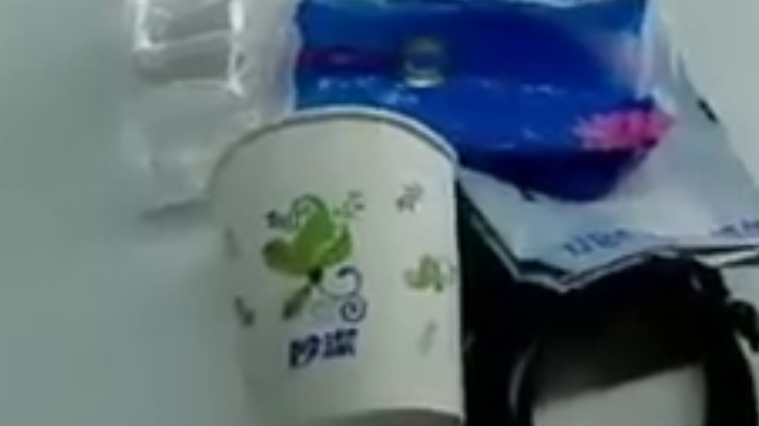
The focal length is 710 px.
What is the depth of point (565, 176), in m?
0.24
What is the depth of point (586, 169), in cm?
23.7
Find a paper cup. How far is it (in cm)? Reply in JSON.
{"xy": [334, 199], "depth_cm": 17.4}
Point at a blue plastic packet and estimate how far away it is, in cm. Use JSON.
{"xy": [542, 82], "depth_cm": 25.1}
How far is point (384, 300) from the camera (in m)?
0.17
